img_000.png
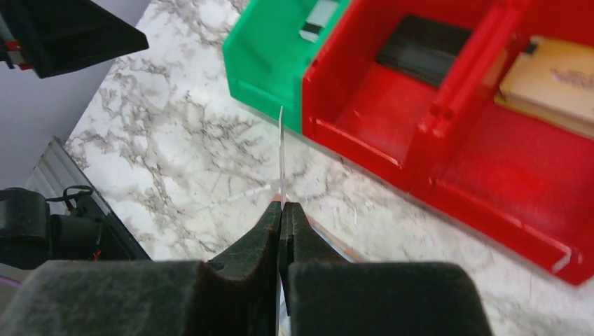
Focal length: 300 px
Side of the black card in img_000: right.
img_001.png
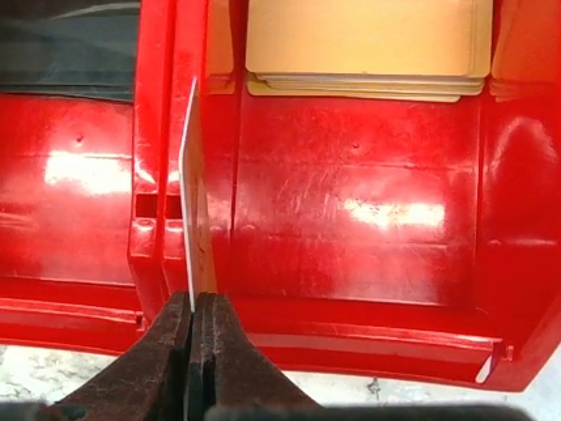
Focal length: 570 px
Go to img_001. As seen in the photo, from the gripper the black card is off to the left.
